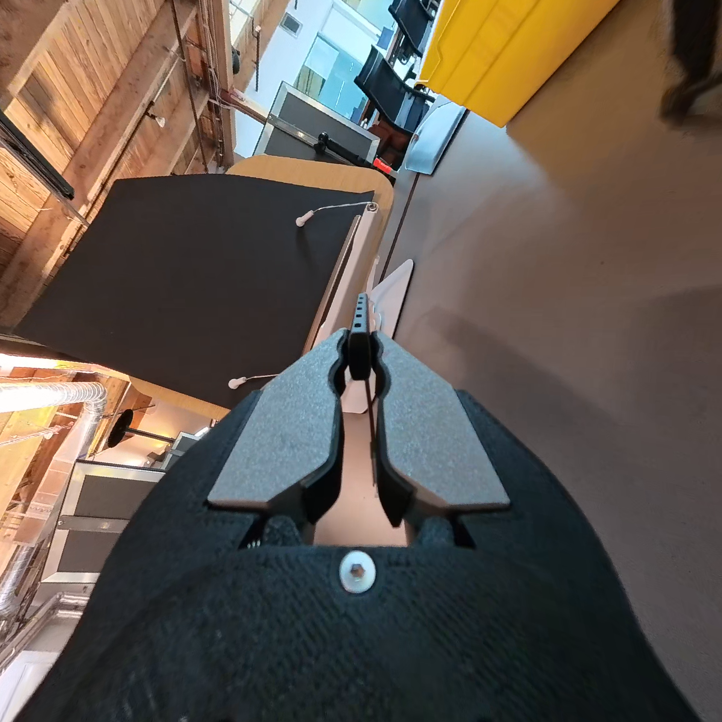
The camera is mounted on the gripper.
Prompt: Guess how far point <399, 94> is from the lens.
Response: 2.411 m.

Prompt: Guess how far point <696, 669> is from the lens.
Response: 0.086 m.

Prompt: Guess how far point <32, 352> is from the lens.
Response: 2.876 m.

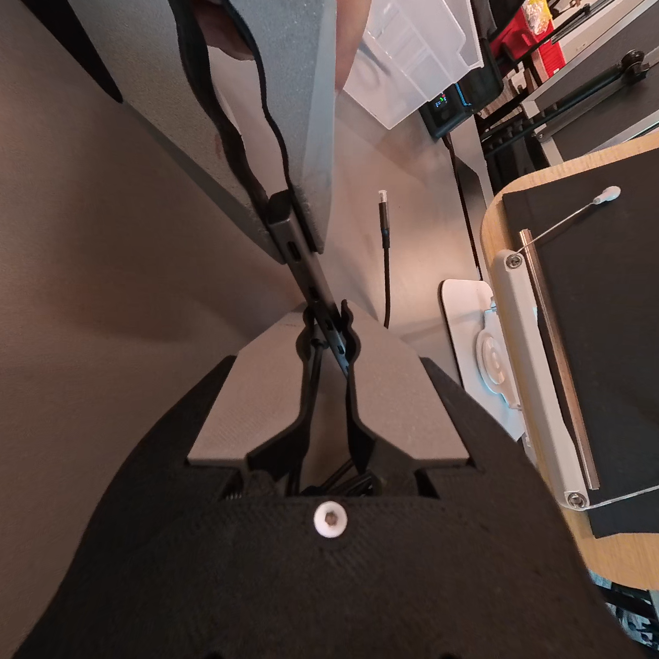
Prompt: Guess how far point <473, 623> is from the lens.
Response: 0.039 m.

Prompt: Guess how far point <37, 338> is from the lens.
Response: 0.110 m.

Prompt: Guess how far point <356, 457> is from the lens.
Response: 0.077 m.

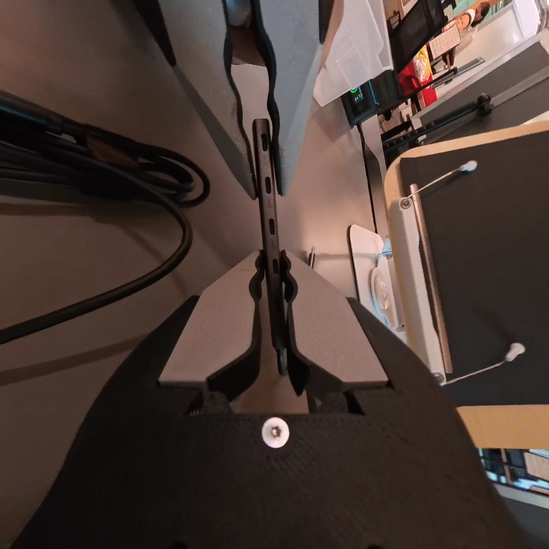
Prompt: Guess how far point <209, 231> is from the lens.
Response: 0.171 m.

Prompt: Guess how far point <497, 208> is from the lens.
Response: 0.257 m.

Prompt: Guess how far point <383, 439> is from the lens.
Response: 0.049 m.

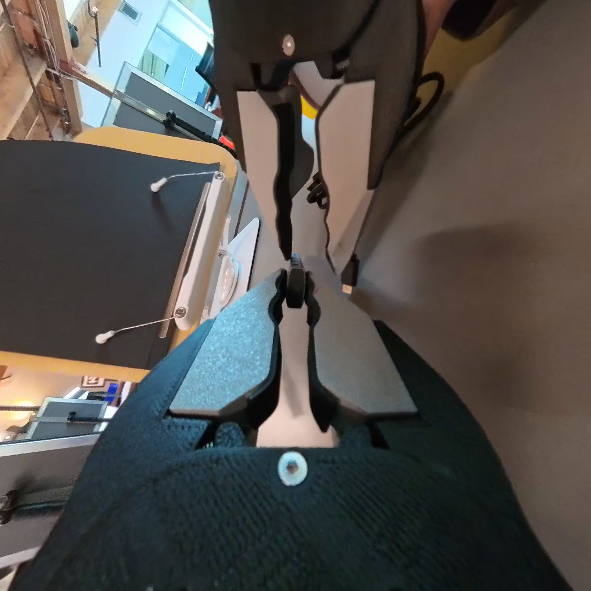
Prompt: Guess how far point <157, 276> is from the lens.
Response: 0.298 m.

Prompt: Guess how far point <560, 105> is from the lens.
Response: 0.117 m.

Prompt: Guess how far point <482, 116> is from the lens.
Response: 0.149 m.

